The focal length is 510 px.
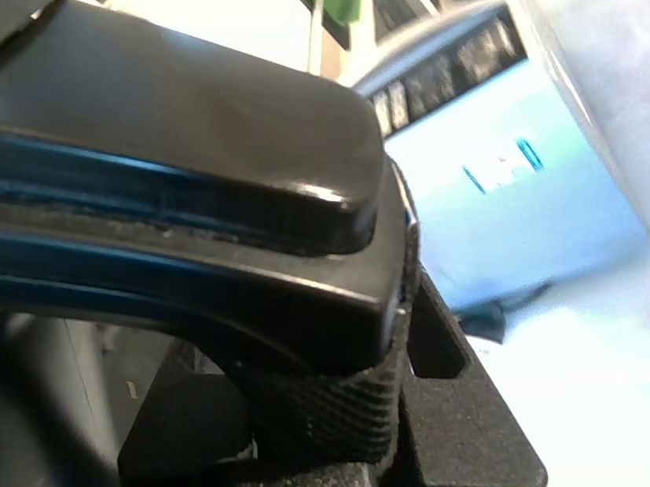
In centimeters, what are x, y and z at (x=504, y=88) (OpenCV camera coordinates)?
(16.1, -14.1, 47.7)

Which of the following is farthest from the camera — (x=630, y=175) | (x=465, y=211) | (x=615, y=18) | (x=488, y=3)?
(x=615, y=18)

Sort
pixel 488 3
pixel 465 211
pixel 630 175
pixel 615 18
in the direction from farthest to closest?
pixel 615 18, pixel 630 175, pixel 465 211, pixel 488 3

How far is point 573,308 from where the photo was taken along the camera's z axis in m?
0.719

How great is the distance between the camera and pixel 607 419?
0.636m

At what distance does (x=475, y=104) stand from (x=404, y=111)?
0.075m

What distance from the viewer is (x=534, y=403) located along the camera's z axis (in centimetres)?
69.3

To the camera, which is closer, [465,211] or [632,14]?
[465,211]

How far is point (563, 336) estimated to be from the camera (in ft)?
2.333

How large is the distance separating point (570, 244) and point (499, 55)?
10.80 inches

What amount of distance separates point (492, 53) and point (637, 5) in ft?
1.666

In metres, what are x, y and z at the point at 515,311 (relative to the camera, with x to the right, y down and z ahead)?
(0.271, 0.098, 0.769)

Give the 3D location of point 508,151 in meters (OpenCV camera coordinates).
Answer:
(0.183, -0.093, 0.536)

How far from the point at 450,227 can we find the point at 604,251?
18.9cm

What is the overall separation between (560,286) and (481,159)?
29.4 centimetres

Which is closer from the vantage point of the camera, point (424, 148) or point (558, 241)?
point (424, 148)

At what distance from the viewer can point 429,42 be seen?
1.794 feet

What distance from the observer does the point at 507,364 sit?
742mm

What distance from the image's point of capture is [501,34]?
0.495 meters

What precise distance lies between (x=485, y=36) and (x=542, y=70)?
75 millimetres

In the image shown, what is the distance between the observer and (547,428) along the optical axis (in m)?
0.668

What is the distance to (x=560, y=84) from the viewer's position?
18.84 inches
